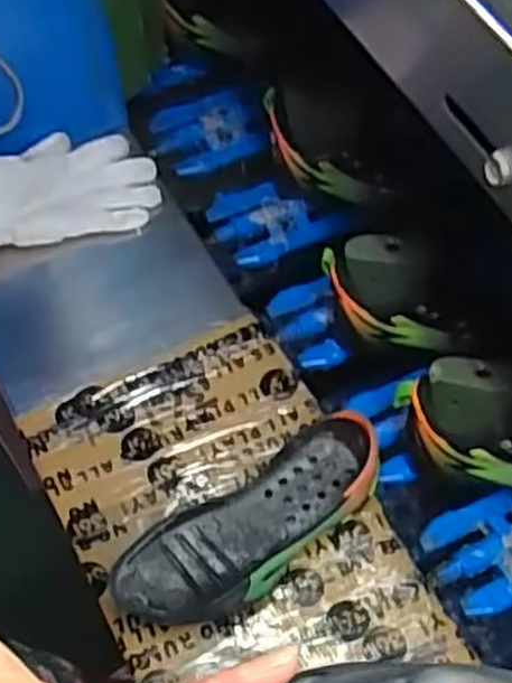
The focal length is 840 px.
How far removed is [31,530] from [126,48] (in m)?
0.763

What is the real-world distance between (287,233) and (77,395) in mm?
288

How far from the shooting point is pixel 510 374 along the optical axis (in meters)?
0.659

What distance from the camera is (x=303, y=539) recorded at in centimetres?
65.8

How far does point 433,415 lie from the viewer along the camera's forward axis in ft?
2.245

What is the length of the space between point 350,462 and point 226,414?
0.399 feet

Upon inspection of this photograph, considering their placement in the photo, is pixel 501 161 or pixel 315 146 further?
pixel 315 146

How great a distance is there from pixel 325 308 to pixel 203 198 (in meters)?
0.207

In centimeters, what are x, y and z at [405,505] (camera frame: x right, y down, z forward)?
(16.4, 18.1, 91.2)

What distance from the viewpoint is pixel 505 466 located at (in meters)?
0.681

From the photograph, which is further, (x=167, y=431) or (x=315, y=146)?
(x=315, y=146)

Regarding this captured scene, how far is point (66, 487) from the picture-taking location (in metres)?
0.700

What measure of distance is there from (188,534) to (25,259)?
352 mm

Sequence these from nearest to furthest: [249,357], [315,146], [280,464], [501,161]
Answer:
[501,161]
[280,464]
[249,357]
[315,146]

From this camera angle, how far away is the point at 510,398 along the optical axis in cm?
65.8

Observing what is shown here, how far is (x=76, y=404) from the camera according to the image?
0.747 m

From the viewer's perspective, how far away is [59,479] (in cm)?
70.3

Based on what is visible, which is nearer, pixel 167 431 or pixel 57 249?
pixel 167 431

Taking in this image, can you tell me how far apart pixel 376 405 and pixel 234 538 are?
196 mm

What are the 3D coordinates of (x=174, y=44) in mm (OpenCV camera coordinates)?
(-89, -311, 1007)

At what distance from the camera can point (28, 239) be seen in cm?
84.6

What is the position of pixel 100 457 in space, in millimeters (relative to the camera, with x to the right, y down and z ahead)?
(-133, 100, 717)

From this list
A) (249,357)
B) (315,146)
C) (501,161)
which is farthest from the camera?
(315,146)
